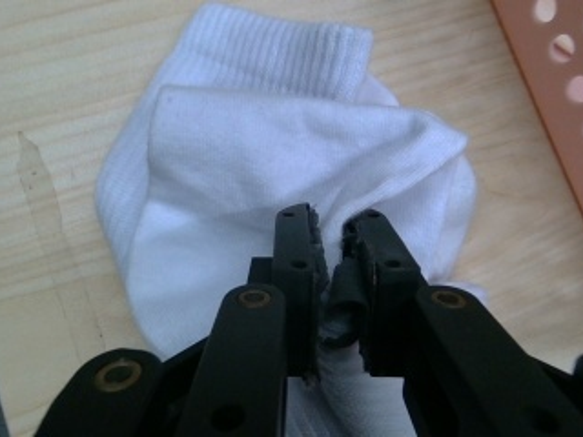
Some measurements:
Seen from the camera, which is farther off, point x=112, y=210 or point x=514, y=192? Answer: Point x=514, y=192.
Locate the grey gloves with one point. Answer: I can't spot any grey gloves.
Tell me if point x=8, y=233 is beyond 25 cm from the camera. Answer: No.
Next, the distance between point x=551, y=170 and the white sock at x=272, y=153. I need it in cm. Answer: 11.4 cm.
